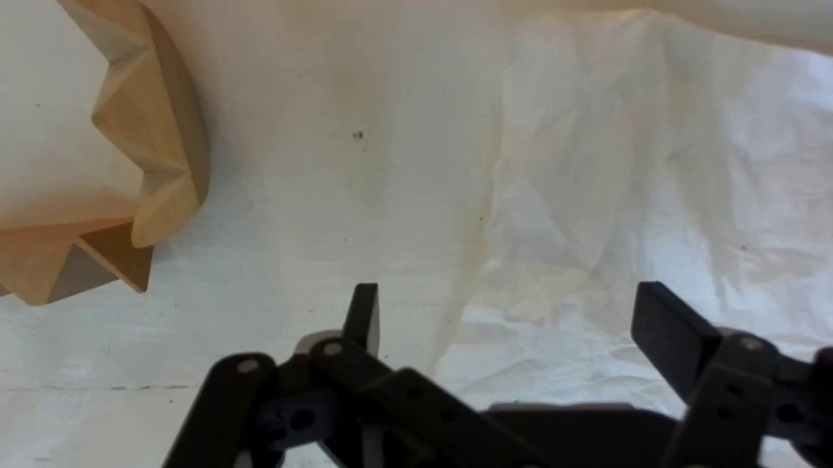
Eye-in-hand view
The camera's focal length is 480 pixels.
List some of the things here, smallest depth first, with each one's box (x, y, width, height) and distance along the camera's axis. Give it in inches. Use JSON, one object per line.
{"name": "brown zigzag wooden object", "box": [58, 0, 152, 247], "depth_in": 5.2}
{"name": "brown zigzag wooden object", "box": [0, 219, 152, 87], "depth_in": 5.7}
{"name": "white crumpled cloth", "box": [437, 11, 396, 404], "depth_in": 6.6}

